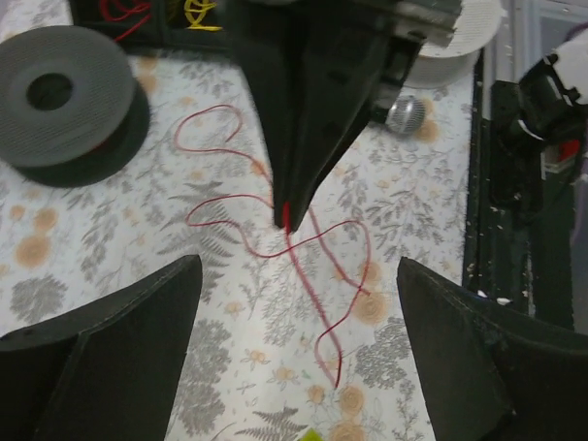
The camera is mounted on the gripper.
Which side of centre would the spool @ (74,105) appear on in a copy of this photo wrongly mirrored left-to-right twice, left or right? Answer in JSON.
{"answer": "left"}
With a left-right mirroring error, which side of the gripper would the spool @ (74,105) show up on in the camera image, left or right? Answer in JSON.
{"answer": "right"}
